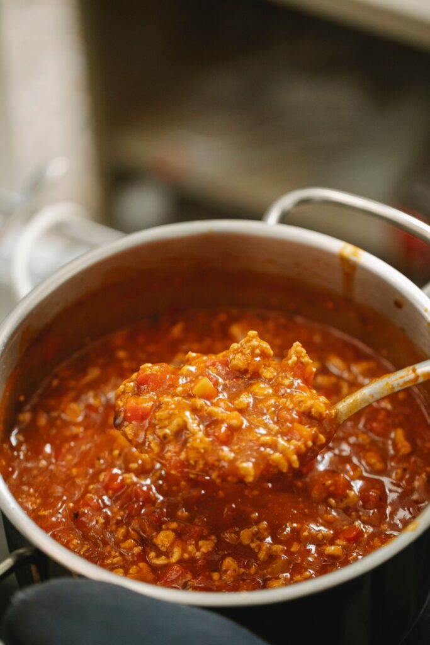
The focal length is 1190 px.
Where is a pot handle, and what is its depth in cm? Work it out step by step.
Position in the image: (46, 223)
Edges: (10, 268), (89, 218)
Size in the image = √((89 − 10)² + (268 − 218)²) = 93 px
Real size ≈ 5.5 cm
Distance = focal length × real size ÷ size in the image = 1190 × 5.5 ÷ 93 = 70.4 cm
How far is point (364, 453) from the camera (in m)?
0.593
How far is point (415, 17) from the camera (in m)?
0.822
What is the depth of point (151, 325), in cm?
66.8
